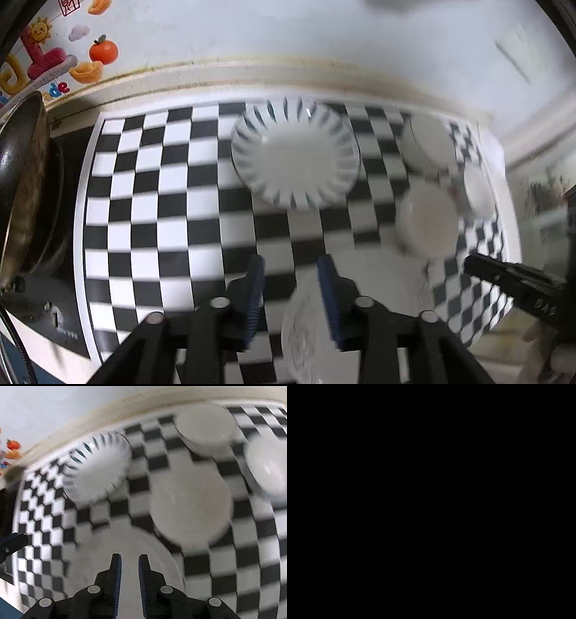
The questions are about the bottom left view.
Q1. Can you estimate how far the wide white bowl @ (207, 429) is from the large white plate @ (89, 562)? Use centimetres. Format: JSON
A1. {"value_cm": 31.7}

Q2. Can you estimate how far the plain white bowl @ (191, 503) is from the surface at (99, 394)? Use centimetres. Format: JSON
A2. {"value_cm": 32.7}

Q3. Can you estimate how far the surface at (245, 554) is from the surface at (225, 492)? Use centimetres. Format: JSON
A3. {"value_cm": 10.9}

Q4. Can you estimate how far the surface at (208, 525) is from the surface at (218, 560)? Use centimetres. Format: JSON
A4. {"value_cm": 7.4}

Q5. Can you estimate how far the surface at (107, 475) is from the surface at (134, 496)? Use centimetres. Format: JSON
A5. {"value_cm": 8.6}

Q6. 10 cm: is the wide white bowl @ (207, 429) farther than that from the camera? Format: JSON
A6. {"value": true}

